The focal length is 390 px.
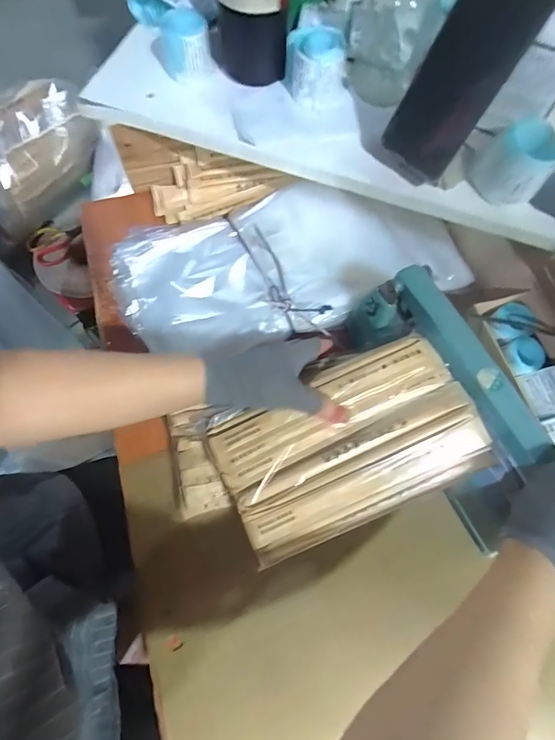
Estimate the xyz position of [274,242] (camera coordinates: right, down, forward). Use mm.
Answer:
(-4, -161, 508)

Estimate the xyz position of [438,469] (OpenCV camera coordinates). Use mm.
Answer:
(144, 90, 348)

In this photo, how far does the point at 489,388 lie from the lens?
13.98 inches

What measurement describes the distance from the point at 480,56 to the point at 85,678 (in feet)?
2.211

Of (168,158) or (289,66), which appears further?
(168,158)

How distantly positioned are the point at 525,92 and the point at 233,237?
1.135 ft

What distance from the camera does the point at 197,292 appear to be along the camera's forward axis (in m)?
0.485

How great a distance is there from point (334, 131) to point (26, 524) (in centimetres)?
54.8

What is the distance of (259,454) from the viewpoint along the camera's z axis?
359 mm

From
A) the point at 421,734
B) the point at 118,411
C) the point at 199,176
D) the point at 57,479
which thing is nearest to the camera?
the point at 421,734

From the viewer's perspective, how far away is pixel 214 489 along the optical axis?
1.269ft

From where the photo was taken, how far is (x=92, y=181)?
0.887 m

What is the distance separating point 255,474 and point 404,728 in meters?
0.201

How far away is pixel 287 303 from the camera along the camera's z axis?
1.519ft

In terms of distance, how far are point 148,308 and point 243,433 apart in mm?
228

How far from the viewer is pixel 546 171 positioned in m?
0.394

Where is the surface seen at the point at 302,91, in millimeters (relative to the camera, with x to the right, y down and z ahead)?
(28, -316, 462)

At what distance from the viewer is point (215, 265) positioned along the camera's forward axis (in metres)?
0.497

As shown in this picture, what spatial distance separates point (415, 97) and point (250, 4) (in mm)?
191

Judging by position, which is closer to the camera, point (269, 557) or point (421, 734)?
point (421, 734)

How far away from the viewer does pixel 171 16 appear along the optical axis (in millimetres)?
466

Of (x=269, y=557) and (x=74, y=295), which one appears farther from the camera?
(x=74, y=295)

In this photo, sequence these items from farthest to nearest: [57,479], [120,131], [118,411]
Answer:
1. [120,131]
2. [57,479]
3. [118,411]
